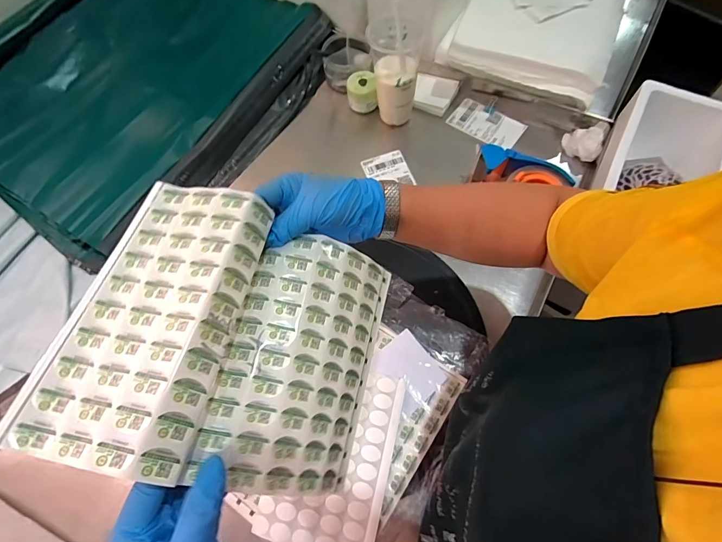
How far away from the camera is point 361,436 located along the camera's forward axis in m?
0.457

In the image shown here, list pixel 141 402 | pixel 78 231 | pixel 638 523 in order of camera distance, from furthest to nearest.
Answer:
pixel 78 231, pixel 141 402, pixel 638 523

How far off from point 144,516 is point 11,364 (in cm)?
51.3

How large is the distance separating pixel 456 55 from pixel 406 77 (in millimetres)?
113

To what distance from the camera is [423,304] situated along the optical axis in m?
0.537

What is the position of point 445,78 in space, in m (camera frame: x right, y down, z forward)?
(0.163, -0.368, 0.745)

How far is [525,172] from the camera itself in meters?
0.584

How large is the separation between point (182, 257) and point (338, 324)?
13.2 centimetres

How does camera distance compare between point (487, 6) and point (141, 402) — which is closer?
point (141, 402)

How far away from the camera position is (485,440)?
0.276 meters

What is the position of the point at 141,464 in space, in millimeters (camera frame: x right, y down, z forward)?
(-123, 109, 210)

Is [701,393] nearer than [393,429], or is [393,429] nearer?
[701,393]

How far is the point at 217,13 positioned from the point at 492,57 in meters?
0.589

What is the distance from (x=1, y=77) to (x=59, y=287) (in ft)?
1.538

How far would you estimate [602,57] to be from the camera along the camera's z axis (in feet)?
2.116

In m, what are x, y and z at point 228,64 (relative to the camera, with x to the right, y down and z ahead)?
(-0.276, -0.431, 0.825)

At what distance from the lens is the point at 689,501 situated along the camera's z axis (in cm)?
17.0

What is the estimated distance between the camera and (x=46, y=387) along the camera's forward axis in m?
0.236

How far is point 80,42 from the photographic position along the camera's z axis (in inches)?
31.89

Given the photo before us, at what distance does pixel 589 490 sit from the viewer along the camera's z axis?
0.666 feet

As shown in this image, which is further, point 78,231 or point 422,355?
point 78,231

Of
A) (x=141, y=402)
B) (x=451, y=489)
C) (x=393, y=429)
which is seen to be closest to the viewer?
(x=141, y=402)

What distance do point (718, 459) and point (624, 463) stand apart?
0.040m
